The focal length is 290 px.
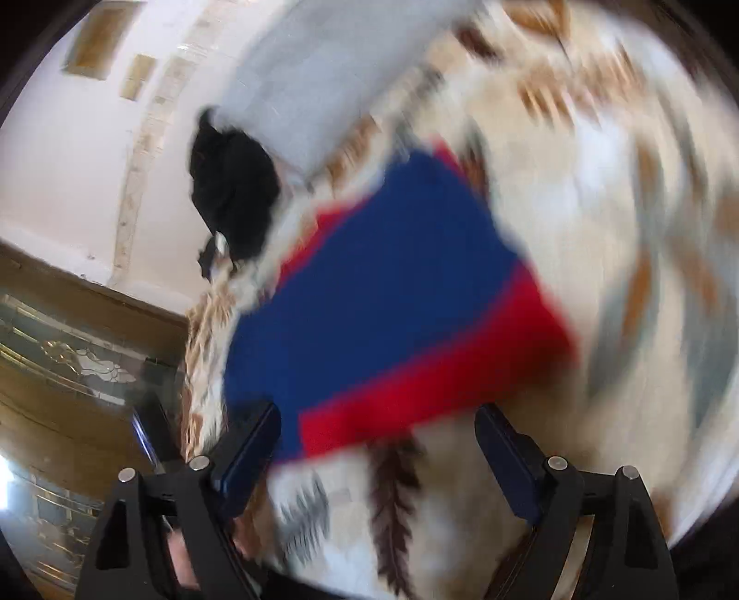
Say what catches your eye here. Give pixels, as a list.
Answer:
- wooden glass-fronted cabinet (69, 360)

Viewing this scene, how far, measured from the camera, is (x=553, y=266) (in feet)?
0.408

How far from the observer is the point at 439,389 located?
151 millimetres

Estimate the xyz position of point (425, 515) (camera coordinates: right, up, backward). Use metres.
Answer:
(0.029, -0.107, -0.132)

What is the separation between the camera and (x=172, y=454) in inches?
7.12

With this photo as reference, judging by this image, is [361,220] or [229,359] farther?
[229,359]

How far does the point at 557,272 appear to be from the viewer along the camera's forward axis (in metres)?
0.122

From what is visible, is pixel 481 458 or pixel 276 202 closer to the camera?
pixel 481 458

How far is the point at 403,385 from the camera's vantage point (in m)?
0.168

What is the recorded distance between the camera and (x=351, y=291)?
245 mm

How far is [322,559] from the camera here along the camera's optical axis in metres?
0.175

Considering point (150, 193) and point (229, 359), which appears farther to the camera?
point (150, 193)

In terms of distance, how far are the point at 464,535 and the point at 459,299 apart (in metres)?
0.133

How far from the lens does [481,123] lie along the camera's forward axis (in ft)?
0.630

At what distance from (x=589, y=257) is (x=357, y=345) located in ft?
0.546

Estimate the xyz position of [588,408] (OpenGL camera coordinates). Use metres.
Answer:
(0.090, -0.036, -0.092)

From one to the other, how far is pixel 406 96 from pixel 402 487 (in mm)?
422

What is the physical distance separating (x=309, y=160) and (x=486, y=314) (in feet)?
1.303
